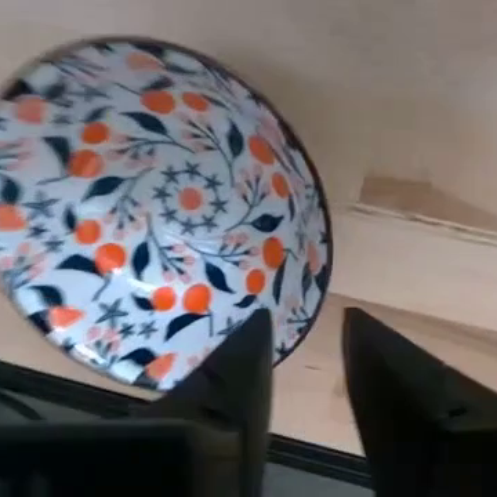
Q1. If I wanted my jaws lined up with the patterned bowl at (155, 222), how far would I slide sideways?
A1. left by 5.7 centimeters

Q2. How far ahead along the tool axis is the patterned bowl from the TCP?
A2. roughly 8.3 centimeters

